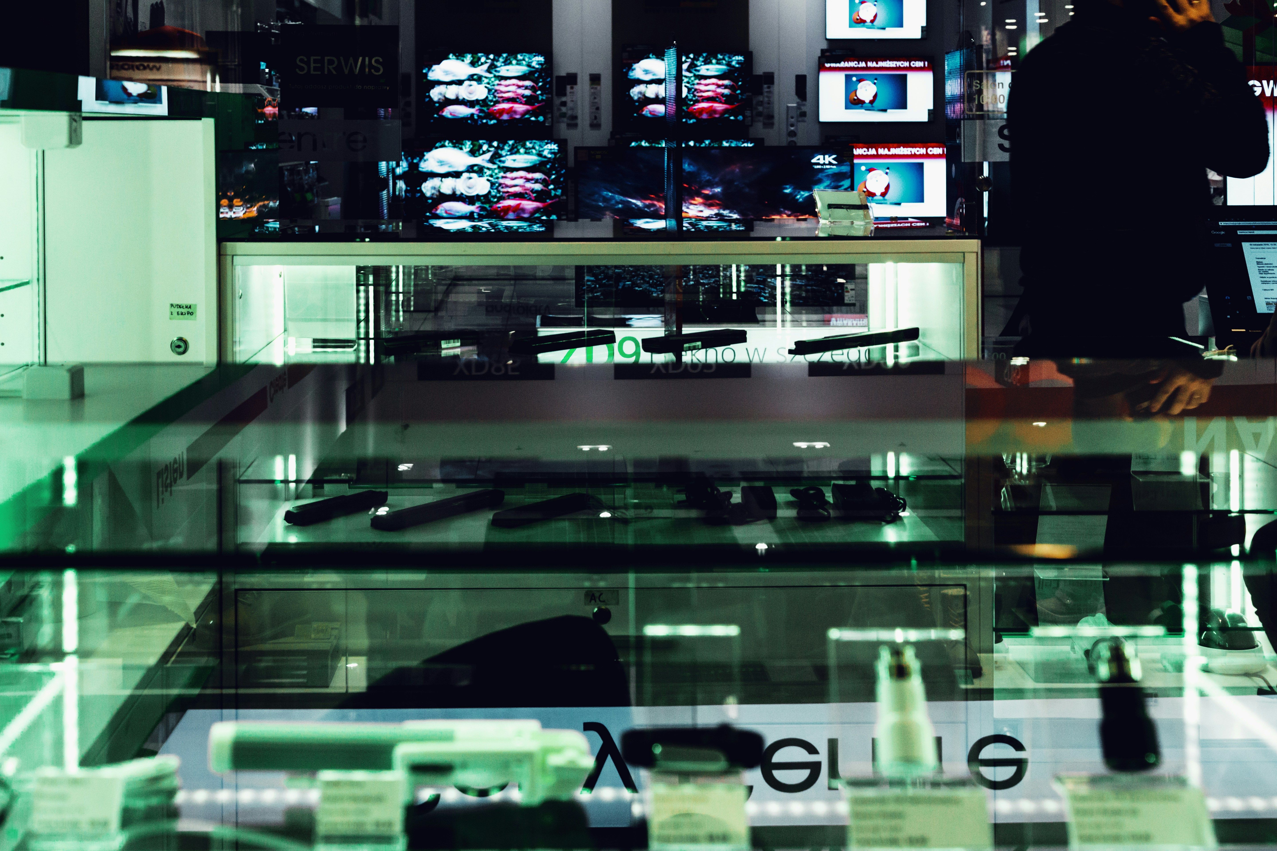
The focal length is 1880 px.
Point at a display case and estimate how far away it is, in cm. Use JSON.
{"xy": [599, 300], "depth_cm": 277.7}
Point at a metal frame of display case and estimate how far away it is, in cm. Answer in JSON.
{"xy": [593, 254], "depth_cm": 265.7}
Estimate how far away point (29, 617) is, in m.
1.464
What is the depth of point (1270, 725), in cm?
147.3
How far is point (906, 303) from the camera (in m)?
2.813
